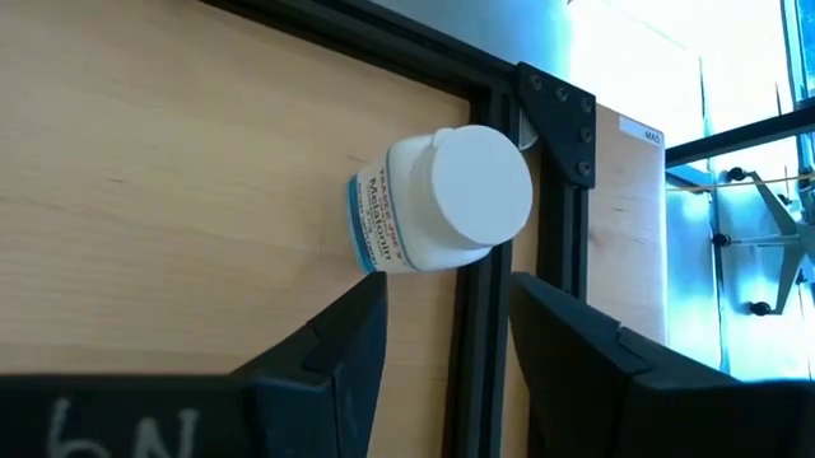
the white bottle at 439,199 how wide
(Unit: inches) roughly 1.8 in
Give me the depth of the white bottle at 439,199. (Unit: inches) Roughly 4.9 in from the viewpoint.
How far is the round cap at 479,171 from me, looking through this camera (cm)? Roughly 13.1 cm.
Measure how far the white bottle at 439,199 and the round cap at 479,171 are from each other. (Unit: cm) roughly 1.8 cm
